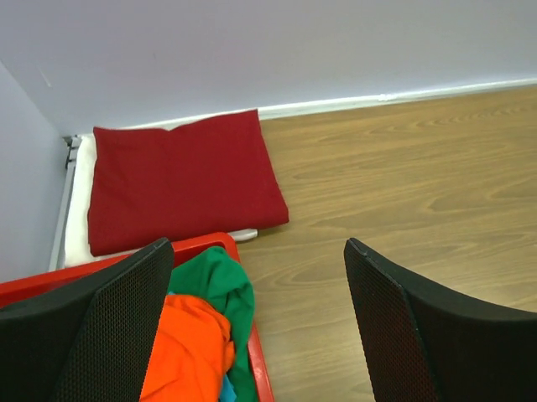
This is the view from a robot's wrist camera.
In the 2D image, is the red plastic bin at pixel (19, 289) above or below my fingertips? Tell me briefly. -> In the 2D image, the red plastic bin at pixel (19, 289) is below the fingertips.
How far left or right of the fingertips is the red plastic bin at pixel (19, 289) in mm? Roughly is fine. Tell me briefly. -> Something like 276 millimeters left.
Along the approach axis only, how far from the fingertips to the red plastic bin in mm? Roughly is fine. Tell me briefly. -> 80 millimeters more.
